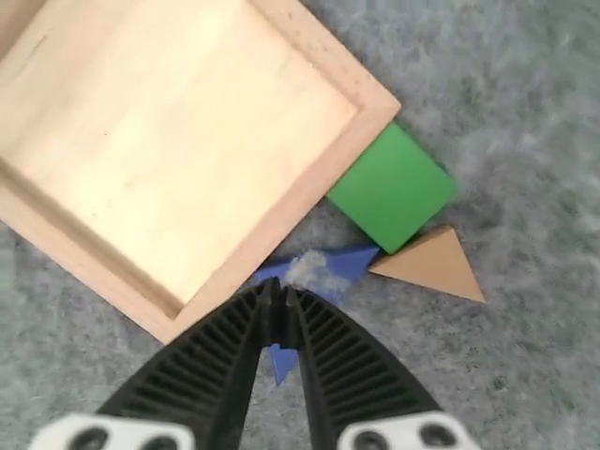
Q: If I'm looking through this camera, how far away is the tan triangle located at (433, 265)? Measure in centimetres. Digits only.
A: 16.4
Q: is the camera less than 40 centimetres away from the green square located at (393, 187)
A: yes
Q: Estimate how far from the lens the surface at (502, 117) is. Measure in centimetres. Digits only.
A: 16.0
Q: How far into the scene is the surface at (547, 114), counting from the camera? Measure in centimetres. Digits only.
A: 16.0
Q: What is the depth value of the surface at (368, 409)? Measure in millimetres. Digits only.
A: 83
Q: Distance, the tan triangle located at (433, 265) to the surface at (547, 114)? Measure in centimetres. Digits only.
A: 7.1
